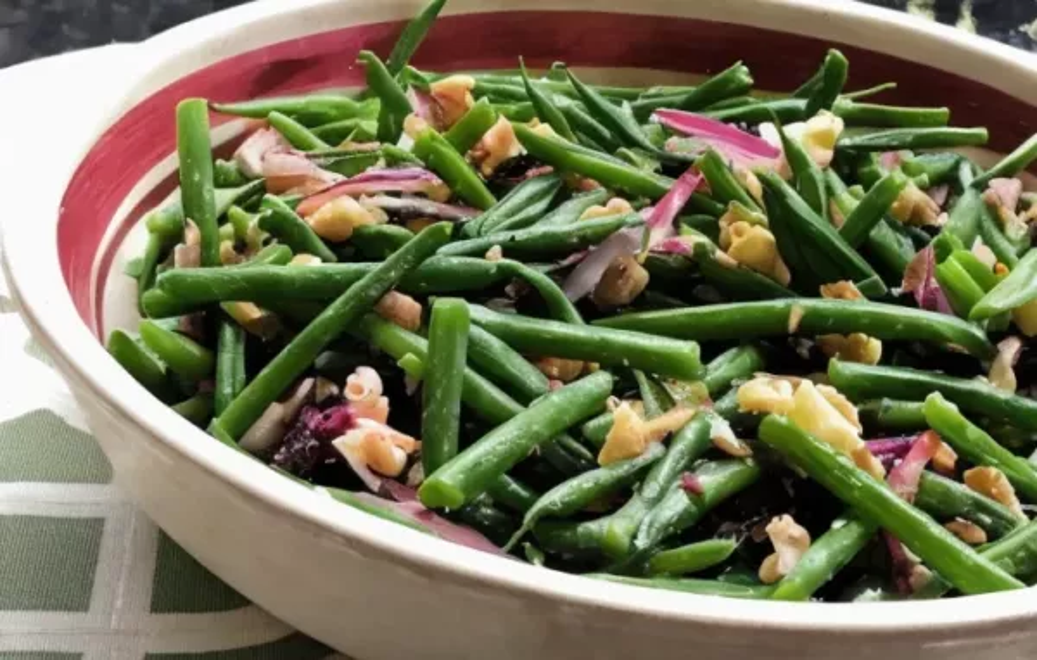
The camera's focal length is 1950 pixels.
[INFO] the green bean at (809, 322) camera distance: 401 mm
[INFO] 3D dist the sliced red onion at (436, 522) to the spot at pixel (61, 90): 226 mm
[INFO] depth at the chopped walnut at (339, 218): 418 mm
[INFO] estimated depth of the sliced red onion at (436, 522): 363 mm
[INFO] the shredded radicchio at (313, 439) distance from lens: 381 mm
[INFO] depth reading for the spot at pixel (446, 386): 375 mm
